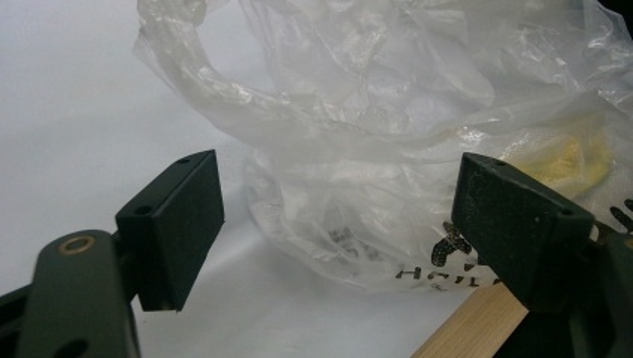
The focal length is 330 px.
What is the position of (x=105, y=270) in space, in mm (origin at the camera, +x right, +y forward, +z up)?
(-40, 61, -17)

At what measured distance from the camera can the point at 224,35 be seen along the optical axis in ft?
0.98

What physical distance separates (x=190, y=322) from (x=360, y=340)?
0.08 meters

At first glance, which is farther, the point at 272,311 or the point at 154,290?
the point at 272,311

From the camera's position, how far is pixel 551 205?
0.07 m

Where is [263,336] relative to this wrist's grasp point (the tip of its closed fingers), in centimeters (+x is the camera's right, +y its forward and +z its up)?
(-3.5, 4.3, -7.3)

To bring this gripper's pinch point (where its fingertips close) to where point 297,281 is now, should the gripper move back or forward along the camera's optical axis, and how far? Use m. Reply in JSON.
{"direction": "forward", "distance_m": 0.063}

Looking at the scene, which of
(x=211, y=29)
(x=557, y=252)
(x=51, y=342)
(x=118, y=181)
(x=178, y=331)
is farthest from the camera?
(x=211, y=29)

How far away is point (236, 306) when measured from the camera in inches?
6.31

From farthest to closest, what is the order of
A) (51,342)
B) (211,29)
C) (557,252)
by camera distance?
(211,29), (557,252), (51,342)

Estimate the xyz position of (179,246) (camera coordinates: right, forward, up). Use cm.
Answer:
(-3.4, 8.0, -1.7)

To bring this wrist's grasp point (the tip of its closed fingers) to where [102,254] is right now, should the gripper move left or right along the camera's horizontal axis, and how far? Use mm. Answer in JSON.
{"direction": "left", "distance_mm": 53}

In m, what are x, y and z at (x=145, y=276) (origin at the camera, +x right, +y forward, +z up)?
(-0.039, 0.074, -0.022)

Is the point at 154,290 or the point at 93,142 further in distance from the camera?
the point at 93,142

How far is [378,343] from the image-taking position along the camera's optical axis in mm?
163

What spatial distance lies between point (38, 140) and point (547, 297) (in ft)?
0.84

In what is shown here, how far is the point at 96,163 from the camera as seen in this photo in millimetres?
193

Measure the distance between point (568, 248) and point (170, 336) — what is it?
0.15 m

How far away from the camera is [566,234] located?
6.9cm

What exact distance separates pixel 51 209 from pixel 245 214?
3.99 inches

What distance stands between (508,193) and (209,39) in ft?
0.93

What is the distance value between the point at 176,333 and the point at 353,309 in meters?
0.09

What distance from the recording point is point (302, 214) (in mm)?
181

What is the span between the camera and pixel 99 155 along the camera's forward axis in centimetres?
19.6

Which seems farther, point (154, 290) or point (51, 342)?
point (154, 290)

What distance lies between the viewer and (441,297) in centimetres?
18.5

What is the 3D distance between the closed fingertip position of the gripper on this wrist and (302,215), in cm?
7.4
